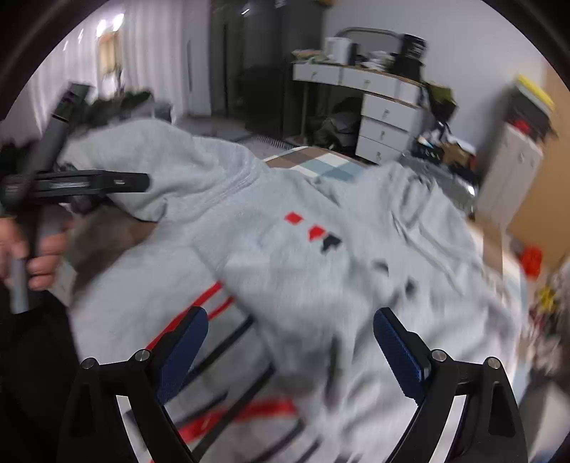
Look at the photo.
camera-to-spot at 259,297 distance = 0.219 m
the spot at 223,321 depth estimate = 0.197 m
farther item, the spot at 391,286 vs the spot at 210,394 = The spot at 391,286
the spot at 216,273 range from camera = 0.235 m
